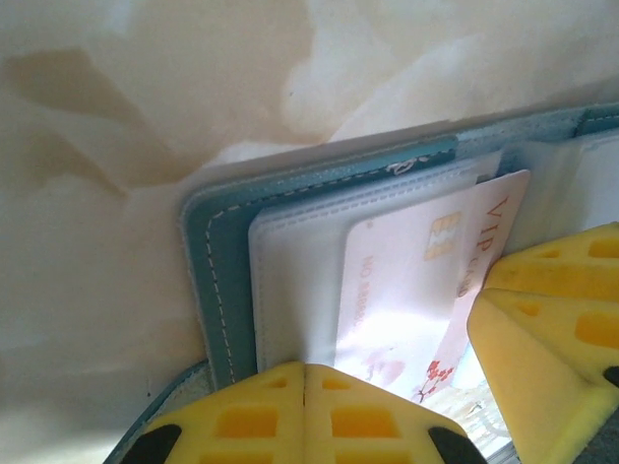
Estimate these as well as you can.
**Question:** From where the camera sits, does pixel (5, 218) lie nearer than pixel (421, 151)? Yes or no?
**Answer:** yes

**Question:** in the picture how much farther away pixel (472, 313) is than pixel (357, 409)
Roughly is fine. Use a full sentence.
**Answer:** Compared with pixel (357, 409), pixel (472, 313) is farther from the lens by 40 millimeters.

**Question:** I want to know how far pixel (249, 273) is from the camera. Roughly is fine. Use a full sentence.
**Answer:** From the lens, pixel (249, 273) is about 76 millimeters away.

**Question:** Pixel (599, 129) and pixel (156, 256): which is further from the camera? Use a full sentence.
**Answer:** Comparing pixel (599, 129) with pixel (156, 256), the object at greater depth is pixel (599, 129).

**Question:** Now find how far pixel (156, 256) is from pixel (5, 218). Roughly is fine. Use a full sentence.
**Answer:** The Euclidean distance from pixel (5, 218) to pixel (156, 256) measures 22 millimeters.

**Question:** In the actual world, pixel (472, 313) is how far from pixel (249, 273)? Roughly is fine. Use a full sentence.
**Answer:** The distance separating pixel (472, 313) and pixel (249, 273) is roughly 68 millimeters.

**Question:** What's the length of the vector from pixel (599, 129) to pixel (421, 151)? Roughly is fine. Use a full sentence.
**Answer:** Going straight from pixel (599, 129) to pixel (421, 151) covers 66 millimeters.

